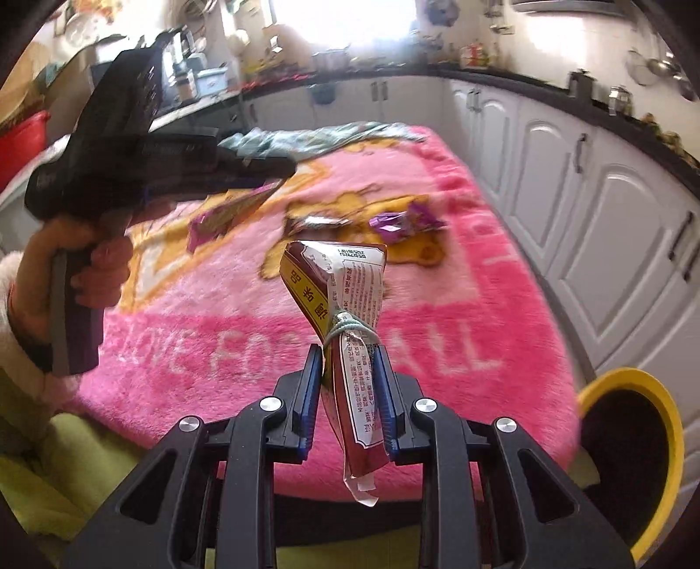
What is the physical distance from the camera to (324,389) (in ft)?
0.380

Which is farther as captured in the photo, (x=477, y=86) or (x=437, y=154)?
(x=477, y=86)

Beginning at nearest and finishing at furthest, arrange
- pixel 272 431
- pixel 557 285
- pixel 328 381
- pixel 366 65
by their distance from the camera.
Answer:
pixel 272 431
pixel 328 381
pixel 557 285
pixel 366 65

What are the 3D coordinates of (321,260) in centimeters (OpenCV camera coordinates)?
(-1.3, -1.3, 12.9)

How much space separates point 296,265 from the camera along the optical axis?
0.444 feet

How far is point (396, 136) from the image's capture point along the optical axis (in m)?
0.560

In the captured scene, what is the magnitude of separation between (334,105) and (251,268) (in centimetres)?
153.1

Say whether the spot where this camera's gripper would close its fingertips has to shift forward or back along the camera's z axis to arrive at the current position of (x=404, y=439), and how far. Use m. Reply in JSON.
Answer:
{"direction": "back", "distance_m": 0.061}

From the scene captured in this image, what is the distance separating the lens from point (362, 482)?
0.097 metres

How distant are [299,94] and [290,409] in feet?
5.733

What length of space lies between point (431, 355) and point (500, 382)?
0.060 meters

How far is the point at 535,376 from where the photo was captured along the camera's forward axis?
166 millimetres

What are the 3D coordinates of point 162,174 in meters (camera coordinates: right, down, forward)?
(-0.095, -0.058, 0.105)

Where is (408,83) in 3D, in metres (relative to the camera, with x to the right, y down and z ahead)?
(0.373, -1.254, 1.273)

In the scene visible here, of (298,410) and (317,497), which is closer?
(298,410)

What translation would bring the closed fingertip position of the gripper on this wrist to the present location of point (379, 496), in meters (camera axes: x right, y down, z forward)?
(0.020, 0.104, 0.010)

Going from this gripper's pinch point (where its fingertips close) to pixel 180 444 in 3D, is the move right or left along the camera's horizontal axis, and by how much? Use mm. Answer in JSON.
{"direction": "left", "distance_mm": 48}

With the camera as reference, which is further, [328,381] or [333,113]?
[333,113]

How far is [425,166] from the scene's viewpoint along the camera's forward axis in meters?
0.435

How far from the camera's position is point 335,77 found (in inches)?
49.17

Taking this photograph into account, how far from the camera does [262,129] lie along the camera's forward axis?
4.773ft

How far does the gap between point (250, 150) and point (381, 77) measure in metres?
1.247

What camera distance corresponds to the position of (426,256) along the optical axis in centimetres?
27.6

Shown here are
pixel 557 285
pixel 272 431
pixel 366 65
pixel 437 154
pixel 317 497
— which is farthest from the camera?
pixel 366 65

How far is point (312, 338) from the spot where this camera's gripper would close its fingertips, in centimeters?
9.8

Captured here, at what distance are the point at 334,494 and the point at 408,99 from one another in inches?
71.80

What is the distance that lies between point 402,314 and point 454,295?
0.177ft
